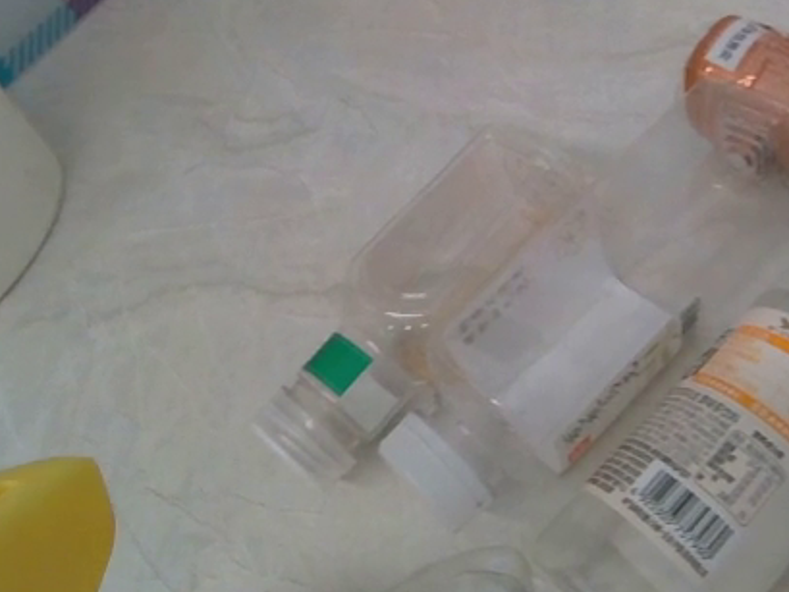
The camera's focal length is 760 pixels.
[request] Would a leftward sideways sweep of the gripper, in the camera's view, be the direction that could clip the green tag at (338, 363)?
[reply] yes
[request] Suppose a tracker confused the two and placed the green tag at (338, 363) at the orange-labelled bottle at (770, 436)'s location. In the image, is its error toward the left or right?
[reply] right
